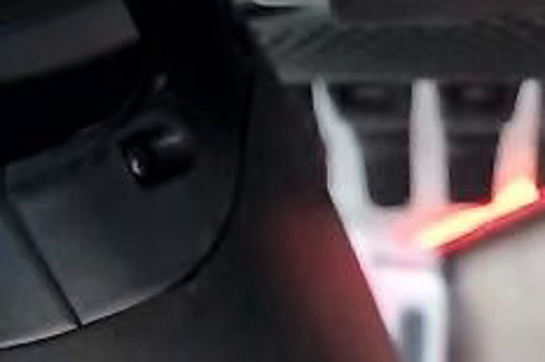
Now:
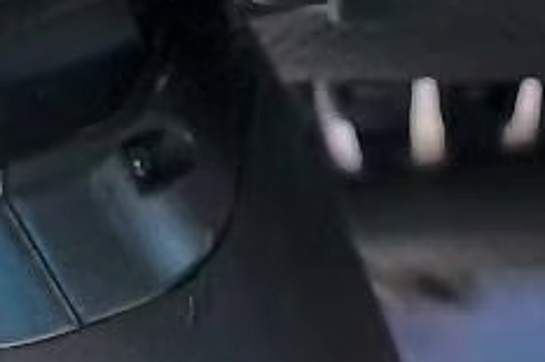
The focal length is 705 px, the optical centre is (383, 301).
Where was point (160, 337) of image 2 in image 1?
on the gripper
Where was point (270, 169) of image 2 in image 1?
on the gripper
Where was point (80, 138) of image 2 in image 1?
on the gripper
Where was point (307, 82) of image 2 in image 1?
on the gripper
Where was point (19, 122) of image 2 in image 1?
on the gripper
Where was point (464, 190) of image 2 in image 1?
moved
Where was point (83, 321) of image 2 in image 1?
on the gripper
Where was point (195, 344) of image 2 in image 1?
on the gripper
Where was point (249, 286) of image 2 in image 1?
on the gripper
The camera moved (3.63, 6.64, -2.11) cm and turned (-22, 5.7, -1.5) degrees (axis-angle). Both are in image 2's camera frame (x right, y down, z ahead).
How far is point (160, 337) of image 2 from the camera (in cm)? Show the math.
Same point in image 1: it moves with the camera, so can't triangulate
Depth: about 6.7 cm
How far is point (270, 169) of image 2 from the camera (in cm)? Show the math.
Same point in image 1: it moves with the camera, so can't triangulate
Depth: about 6.9 cm
